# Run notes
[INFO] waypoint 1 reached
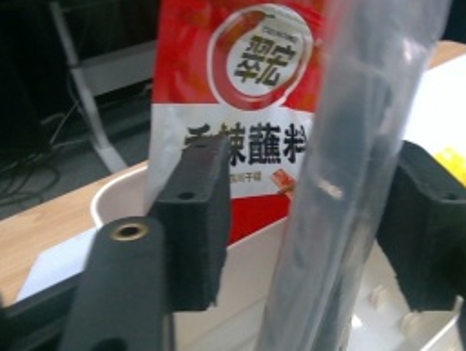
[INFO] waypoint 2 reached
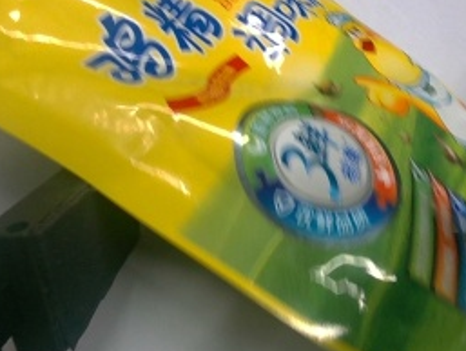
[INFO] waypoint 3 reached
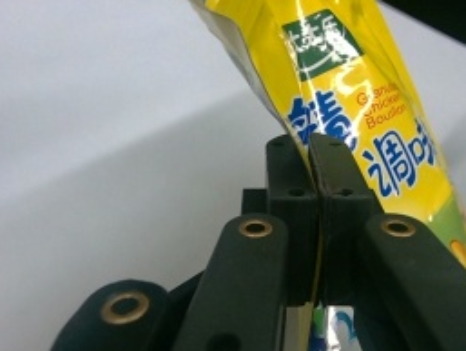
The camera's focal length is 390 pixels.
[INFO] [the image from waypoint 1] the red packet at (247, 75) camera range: 23 centimeters
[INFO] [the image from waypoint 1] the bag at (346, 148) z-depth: 8 centimeters
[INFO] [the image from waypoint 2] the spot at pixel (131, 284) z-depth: 10 centimeters
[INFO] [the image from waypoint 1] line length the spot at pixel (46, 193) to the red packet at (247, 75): 152 centimeters
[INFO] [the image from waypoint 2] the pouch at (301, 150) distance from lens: 9 centimeters
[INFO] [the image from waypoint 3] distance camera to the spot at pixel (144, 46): 29 centimeters
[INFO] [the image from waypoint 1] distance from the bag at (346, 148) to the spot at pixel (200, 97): 14 centimeters
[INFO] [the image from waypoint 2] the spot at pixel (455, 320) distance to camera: 8 centimeters
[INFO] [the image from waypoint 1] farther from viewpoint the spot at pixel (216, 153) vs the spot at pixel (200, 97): the spot at pixel (200, 97)
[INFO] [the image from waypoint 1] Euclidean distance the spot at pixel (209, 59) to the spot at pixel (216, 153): 11 centimeters
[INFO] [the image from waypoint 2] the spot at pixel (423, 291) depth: 8 centimeters
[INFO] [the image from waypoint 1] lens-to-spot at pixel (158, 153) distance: 20 centimeters
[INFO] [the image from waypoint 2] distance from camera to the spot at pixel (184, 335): 9 centimeters
